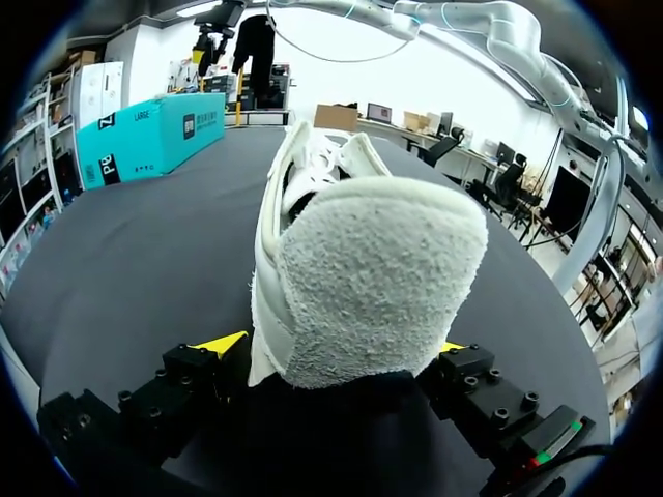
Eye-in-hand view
**What's the depth of the point at (x=467, y=372) in this frame in m?**
About 0.057 meters

**What's the depth of the point at (x=192, y=231) in this frame in m?**
About 0.196 meters

**What's the depth of the point at (x=186, y=381) in this frame in m?**
About 0.052 meters

**What's the depth of the point at (x=458, y=337) in this frame in m?**
About 0.144 meters

**What's the depth of the point at (x=377, y=246) in this frame in m?**
About 0.044 meters

**What's the depth of the point at (x=434, y=141) in this frame in m?**
About 2.512 meters

**how far away is the point at (x=395, y=211) from the camera in this shot
Answer in m.**
About 0.042 meters

**For the log: distance between the point at (x=434, y=141) and the point at (x=186, y=381) in m?**
About 3.307 meters

